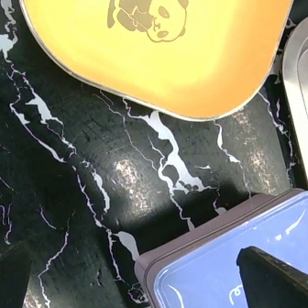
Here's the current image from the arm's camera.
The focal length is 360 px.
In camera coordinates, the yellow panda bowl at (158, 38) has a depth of 9 inches.
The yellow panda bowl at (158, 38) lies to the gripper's right.
